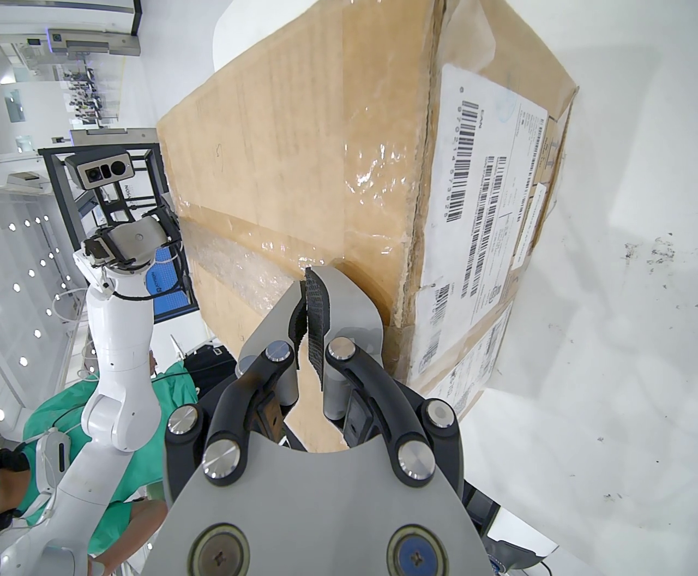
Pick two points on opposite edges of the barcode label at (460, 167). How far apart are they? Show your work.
True span ≈ 3.4 cm
Endpoints: (453, 221), (470, 102)
Span in pixels = √((470 - 453)² + (221 - 102)²) = 120 px
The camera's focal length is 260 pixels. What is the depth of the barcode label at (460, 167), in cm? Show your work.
Distance = focal length × true span / span in pixels = 260 × 3.4 / 120 = 7.4 cm
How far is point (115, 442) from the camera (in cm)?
44.0
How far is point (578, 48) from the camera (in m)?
0.127
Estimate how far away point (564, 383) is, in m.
0.185
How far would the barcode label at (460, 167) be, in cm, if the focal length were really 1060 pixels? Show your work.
Distance = focal length × true span / span in pixels = 1060 × 3.4 / 120 = 30.0 cm
